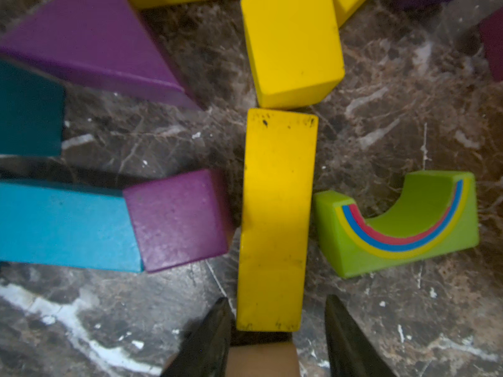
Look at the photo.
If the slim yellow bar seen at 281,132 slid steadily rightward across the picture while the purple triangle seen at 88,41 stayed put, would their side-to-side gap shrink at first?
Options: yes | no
no
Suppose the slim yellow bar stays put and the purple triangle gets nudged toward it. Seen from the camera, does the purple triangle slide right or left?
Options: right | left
right
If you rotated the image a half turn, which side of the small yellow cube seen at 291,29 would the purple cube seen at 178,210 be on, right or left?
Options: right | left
right
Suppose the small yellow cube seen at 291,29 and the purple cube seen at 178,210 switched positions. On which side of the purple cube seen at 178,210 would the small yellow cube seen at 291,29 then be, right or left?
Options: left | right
left
